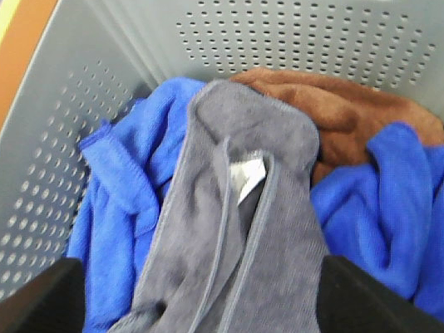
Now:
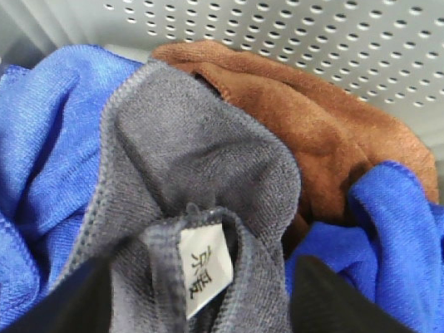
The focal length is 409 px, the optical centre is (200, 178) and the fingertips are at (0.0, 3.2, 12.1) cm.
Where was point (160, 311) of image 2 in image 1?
[223, 203]
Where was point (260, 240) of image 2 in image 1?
[289, 167]
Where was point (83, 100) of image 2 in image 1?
[179, 108]
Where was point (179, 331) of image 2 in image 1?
[233, 206]
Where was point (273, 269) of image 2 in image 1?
[297, 182]
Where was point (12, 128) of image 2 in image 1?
[141, 124]
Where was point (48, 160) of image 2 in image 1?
[160, 143]
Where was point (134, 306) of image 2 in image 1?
[210, 206]
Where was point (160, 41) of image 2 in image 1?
[227, 75]
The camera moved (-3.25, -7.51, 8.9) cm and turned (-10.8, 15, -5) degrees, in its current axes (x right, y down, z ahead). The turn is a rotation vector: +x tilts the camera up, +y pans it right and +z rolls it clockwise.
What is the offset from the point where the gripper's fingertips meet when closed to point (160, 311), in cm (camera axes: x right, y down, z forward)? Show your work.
Same point in image 1: (223, 203)
Lens distortion: small
Corrected for the turn = (223, 203) rotated by (10.8, -15, 5) degrees = (115, 122)
Shift in y = 122 − 311 = -189 px
Pixels from centre = 122 − 178 = -56 px
Depth = (focal length × move down − pixels from centre × move ahead) / shift = (409 × (-7.51) − (-56) × 8.9) / (-189) = (-3071.59 − (-498.4)) / (-189) = -2573.19 / (-189) = 13.6 cm
Right of the camera = (x − centre x) × depth / focal length = (160 − 200) × 13.6 / 409 = -1.3 cm
Down from the camera = (y − centre y) × depth / focal length = (311 − 178) × 13.6 / 409 = 4.4 cm
Offset = (right, down, depth) − fingertips = (-1.3, 4.4, 13.6) − (0.0, 3.2, 12.1) = (-1.3, 1.2, 1.5) cm
Between the fingers? maybe
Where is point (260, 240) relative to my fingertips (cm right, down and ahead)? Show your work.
Same point in image 1: (289, 167)
Lens distortion: small
Corrected for the turn = (289, 167) rotated by (10.8, -15, 5) degrees = (185, 93)
Shift in y = 93 − 240 = -147 px
Pixels from centre = 93 − 178 = -85 px
Depth = (focal length × move down − pixels from centre × move ahead) / shift = (409 × (-7.51) − (-85) × 8.9) / (-147) = (-3071.59 − (-756.5)) / (-147) = -2315.09 / (-147) = 15.7 cm
Right of the camera = (x − centre x) × depth / focal length = (260 − 200) × 15.7 / 409 = 2.3 cm
Down from the camera = (y − centre y) × depth / focal length = (240 − 178) × 15.7 / 409 = 2.4 cm
Offset = (right, down, depth) − fingertips = (2.3, 2.4, 15.7) − (0.0, 3.2, 12.1) = (2.3, -0.8, 3.6) cm
Between the fingers? no
